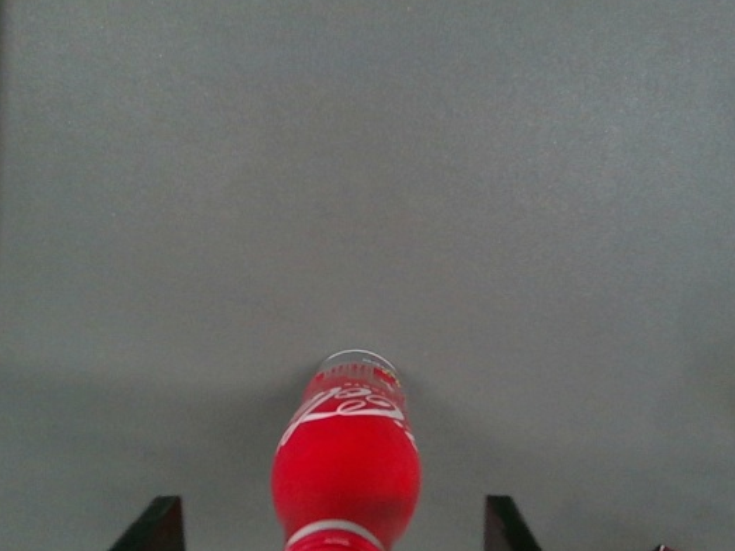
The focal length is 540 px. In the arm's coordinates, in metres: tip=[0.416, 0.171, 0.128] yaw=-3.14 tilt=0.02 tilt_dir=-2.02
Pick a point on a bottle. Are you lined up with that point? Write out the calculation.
Bottle: pixel (347, 470)
Going straight down, the gripper lands at: (328, 508)
Offset right in the picture: about 0.006 m
Offset up in the picture: about 0.006 m
Picture right, in the arm's axes = (cos(yaw), sin(yaw)) = (cos(-3.14), sin(-3.14)) = (-1.000, -0.002)
Picture up, in the arm's axes = (-sin(yaw), cos(yaw)) = (0.002, -1.000)
Move = offset right * picture right + offset up * picture up = 0.006 * (-1.000, -0.002) + 0.006 * (0.002, -1.000) = (-0.006, -0.006) m
Goal = tip + move = (0.416, 0.171) + (-0.006, -0.006) = (0.410, 0.165) m
Distance to move = sqrt((-0.006)^2 + (-0.006)^2) = 0.008 m
Lined up (within 0.02 m)? 0.008 < 0.02, so yes
